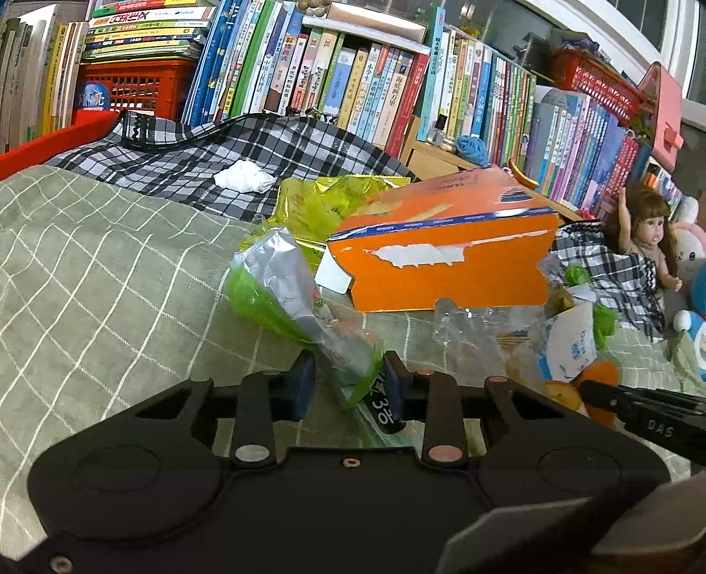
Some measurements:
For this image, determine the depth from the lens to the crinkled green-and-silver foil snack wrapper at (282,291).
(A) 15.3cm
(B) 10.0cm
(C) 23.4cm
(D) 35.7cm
A
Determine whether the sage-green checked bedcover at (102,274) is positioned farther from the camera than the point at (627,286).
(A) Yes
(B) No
B
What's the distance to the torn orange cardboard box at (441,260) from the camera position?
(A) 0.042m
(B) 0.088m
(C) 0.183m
C
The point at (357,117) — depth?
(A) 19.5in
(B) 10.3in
A
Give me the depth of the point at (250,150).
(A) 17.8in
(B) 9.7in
A
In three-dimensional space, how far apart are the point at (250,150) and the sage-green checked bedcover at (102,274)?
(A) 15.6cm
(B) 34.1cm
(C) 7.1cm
B
